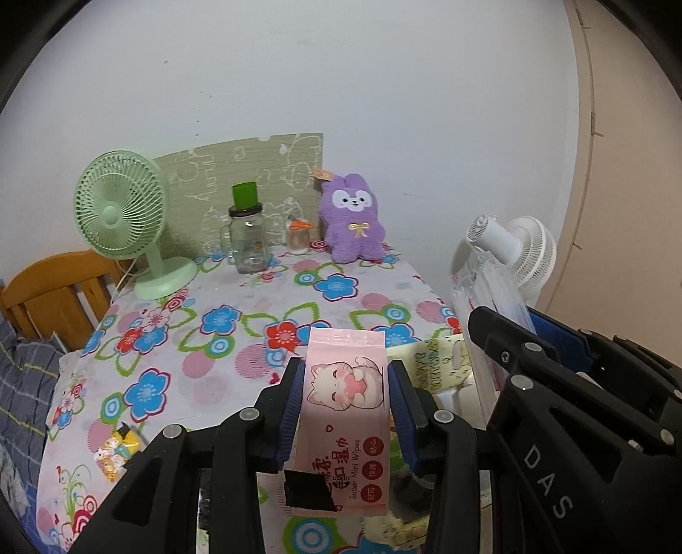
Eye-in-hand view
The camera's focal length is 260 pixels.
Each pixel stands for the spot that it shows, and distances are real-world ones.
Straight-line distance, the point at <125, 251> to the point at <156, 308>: 135 mm.
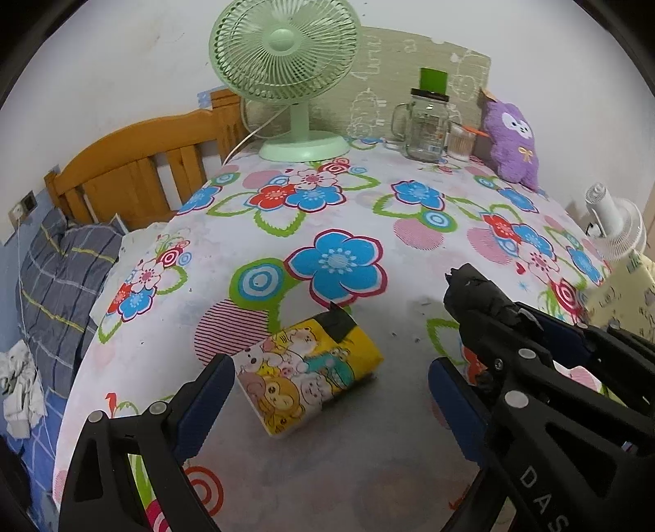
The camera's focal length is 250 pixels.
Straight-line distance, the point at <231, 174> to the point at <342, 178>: 183 mm.
